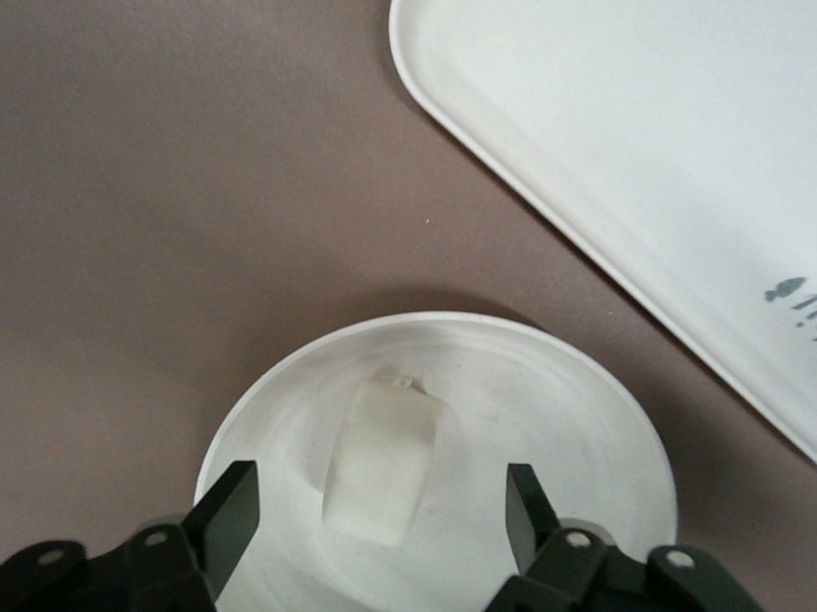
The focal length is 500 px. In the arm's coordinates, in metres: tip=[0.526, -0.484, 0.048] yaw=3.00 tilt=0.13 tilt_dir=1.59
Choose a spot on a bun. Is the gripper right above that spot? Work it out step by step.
Bun: at (383, 464)
Going straight down, the gripper lands at: (382, 490)
Gap right in the image: about 0.001 m
Gap up in the image: about 0.007 m
Image right, in the arm's axes = (cos(yaw), sin(yaw)) = (cos(3.00), sin(3.00)) = (-0.990, 0.141)
Image up, in the arm's axes = (-sin(yaw), cos(yaw)) = (-0.141, -0.990)
Move = gap right * image right + gap up * image up = 0.001 * (-0.990, 0.141) + 0.007 * (-0.141, -0.990) = (-0.002, -0.007) m
New position = tip + move = (0.526, -0.484) + (-0.002, -0.007) = (0.524, -0.491) m
Length of the move = sqrt((-0.002)^2 + (-0.007)^2) = 0.007 m
Lined up (within 0.02 m)? 0.007 < 0.02, so yes
